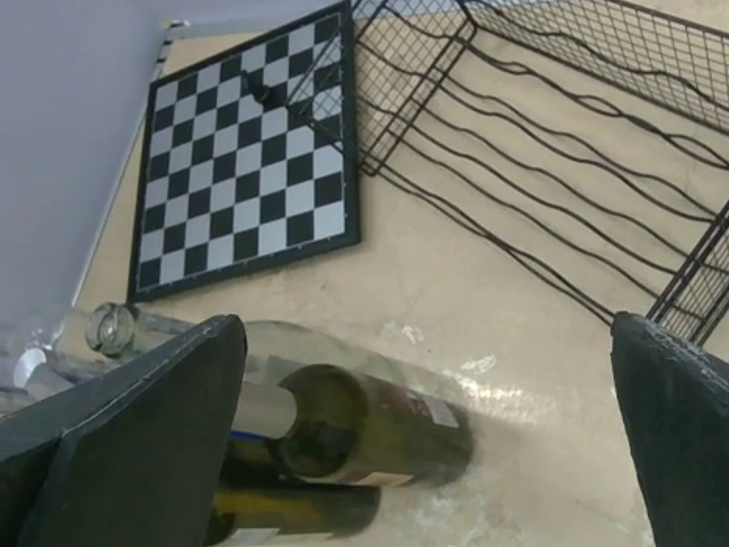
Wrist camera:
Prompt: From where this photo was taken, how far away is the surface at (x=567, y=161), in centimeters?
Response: Its depth is about 60 cm.

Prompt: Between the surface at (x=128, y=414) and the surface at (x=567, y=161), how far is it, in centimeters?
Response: About 56 cm.

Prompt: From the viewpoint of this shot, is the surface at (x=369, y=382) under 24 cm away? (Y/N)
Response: N.

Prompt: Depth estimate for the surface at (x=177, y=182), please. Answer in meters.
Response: It's roughly 0.84 m from the lens.

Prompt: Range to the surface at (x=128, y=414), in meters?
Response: I'd say 0.10 m.

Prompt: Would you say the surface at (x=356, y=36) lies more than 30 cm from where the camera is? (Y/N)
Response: Y.

